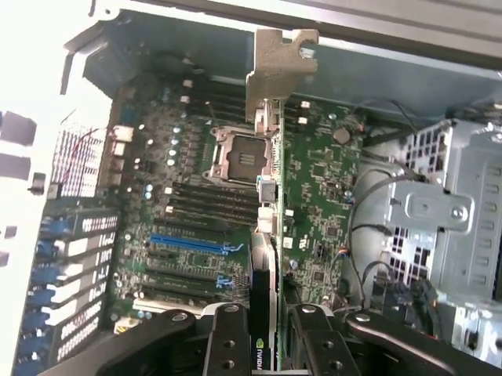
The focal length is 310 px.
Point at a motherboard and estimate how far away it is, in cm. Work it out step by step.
Pixel: (190, 172)
Edges: (109, 198), (353, 198)
Size in the image = 353 - 109 = 244 px
True size: about 30.2 cm
Distance from the camera = focal length * true size / size in the image = 310 * 30.2 / 244 = 38.4 cm
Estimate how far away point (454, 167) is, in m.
0.32
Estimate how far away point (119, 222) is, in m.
0.38
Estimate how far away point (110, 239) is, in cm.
36.2
